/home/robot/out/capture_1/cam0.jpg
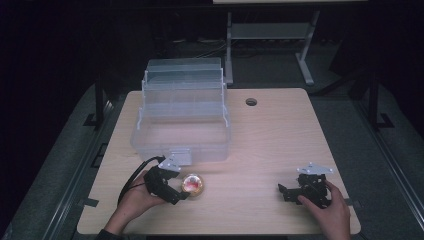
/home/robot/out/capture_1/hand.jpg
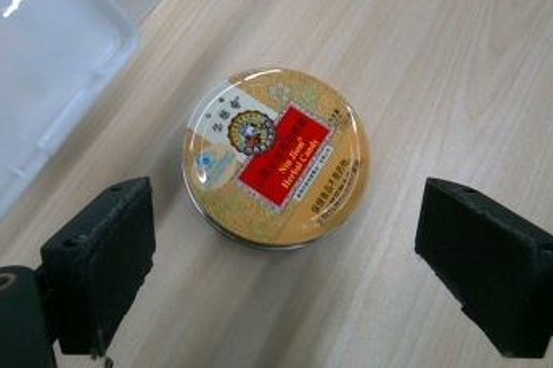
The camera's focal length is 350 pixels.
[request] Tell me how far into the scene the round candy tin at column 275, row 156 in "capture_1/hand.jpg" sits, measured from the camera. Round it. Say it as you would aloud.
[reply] Five inches
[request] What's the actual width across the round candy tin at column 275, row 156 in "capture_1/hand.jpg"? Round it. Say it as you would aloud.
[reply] Three inches
